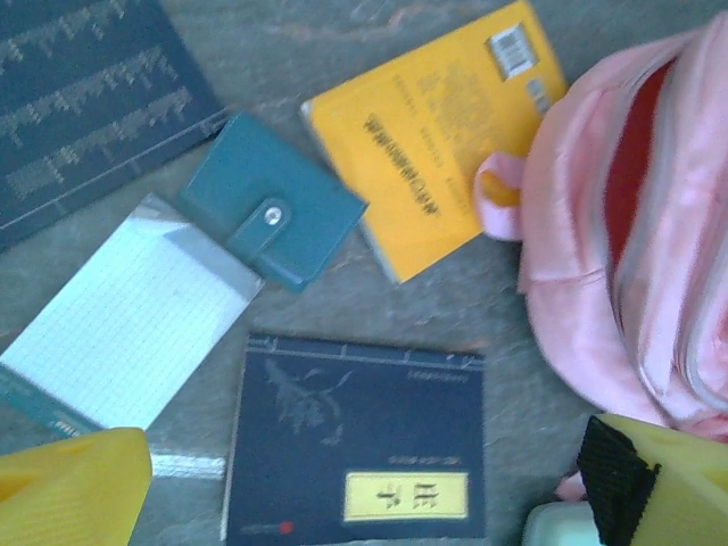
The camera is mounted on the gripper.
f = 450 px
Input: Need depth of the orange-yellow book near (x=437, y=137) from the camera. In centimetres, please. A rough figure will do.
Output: Its depth is about 33 centimetres.
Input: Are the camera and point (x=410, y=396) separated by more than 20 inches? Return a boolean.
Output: False
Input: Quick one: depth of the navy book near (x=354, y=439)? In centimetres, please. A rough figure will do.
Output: Maybe 31 centimetres.
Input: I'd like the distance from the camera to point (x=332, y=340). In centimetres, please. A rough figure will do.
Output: The depth is 32 centimetres.
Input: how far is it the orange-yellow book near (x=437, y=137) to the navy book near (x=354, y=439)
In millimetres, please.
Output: Somewhere around 226 millimetres.
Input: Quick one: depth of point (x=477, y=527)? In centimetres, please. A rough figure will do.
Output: It's roughly 32 centimetres from the lens.
